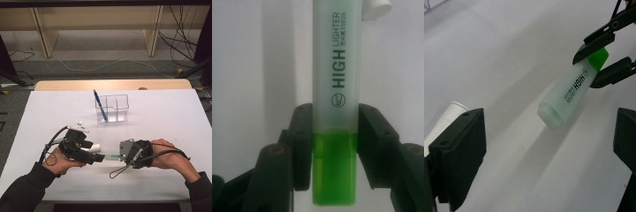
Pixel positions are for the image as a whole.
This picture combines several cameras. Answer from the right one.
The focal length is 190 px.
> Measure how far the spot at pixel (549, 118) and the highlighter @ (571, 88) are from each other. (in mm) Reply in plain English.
The distance is about 33 mm.
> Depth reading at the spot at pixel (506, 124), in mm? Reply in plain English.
It's 205 mm away.
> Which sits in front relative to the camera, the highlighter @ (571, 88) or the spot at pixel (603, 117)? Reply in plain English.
The highlighter @ (571, 88) sits closer.
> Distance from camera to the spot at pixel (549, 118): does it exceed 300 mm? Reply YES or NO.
NO
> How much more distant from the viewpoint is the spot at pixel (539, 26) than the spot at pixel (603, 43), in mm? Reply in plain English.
The spot at pixel (539, 26) is farther by 120 mm.
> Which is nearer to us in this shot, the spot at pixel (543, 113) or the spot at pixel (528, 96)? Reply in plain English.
the spot at pixel (543, 113)
